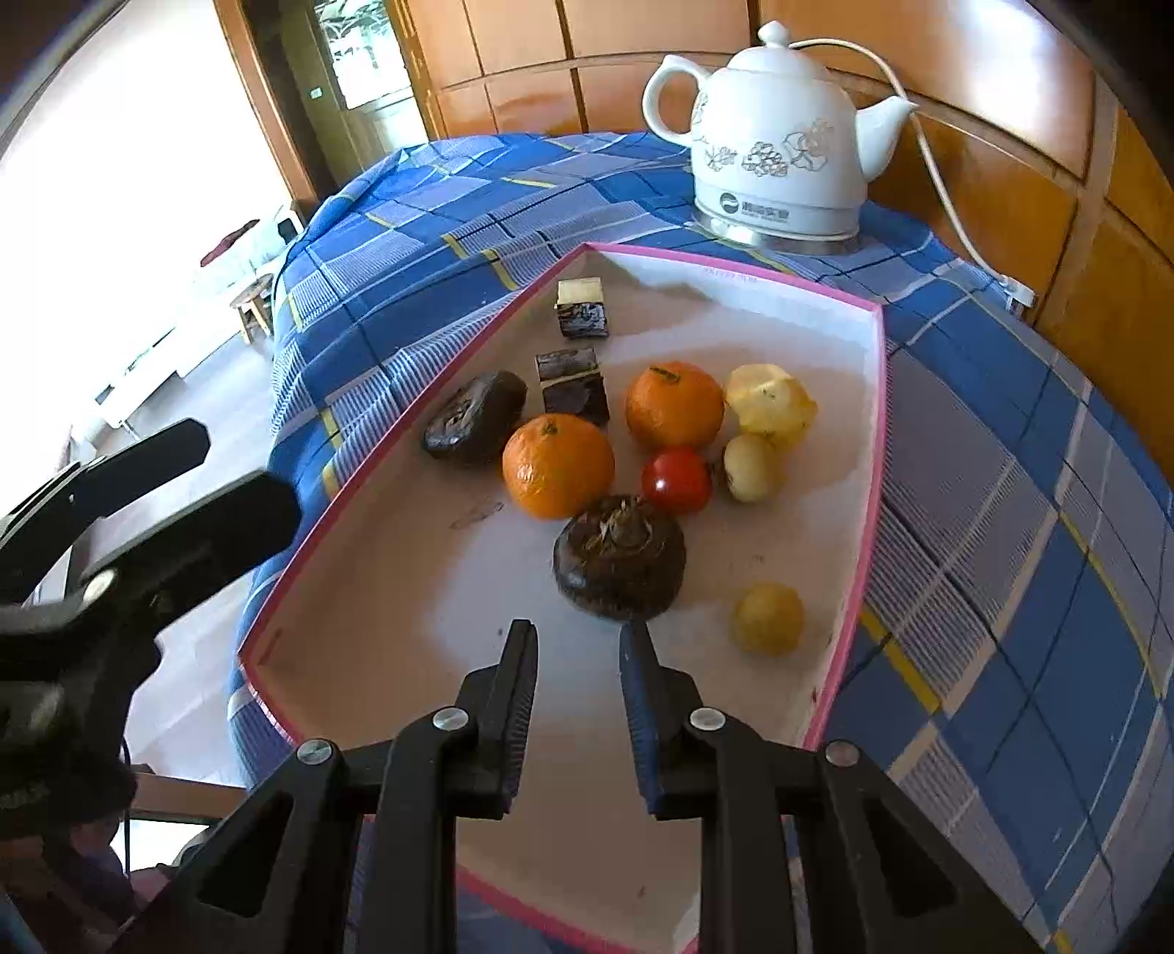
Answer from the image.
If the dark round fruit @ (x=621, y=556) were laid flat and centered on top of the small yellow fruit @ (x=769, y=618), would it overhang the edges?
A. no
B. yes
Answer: B
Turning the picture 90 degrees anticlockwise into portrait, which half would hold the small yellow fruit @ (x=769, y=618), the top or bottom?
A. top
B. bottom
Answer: A
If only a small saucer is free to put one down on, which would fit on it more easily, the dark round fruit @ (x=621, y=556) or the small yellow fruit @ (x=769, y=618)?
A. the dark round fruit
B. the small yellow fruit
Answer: B
